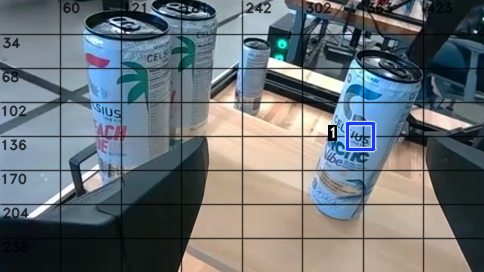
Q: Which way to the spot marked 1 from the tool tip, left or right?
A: right
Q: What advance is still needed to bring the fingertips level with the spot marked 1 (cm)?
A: 12.9 centimetres
